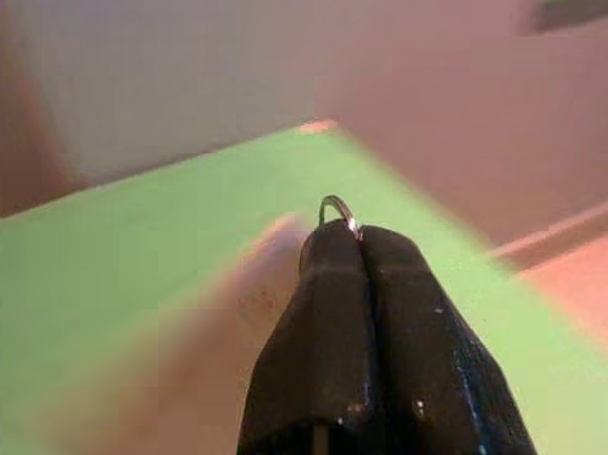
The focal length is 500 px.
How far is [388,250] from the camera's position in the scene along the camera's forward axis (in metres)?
0.08

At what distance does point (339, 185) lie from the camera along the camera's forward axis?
1.723 ft

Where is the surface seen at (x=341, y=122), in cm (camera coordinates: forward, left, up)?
(66.2, -5.1, 14.1)

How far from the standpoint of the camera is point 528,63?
0.75 metres

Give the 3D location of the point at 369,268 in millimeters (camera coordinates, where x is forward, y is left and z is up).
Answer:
(79, -10, -6)

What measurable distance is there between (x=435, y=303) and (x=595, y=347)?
1.134ft

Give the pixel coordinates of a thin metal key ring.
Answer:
(340, 208)

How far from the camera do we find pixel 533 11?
2.316ft

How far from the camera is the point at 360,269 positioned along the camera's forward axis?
0.255 feet

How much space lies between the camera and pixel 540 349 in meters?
0.35

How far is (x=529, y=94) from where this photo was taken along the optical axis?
2.554 ft

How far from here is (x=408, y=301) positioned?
6.7 centimetres
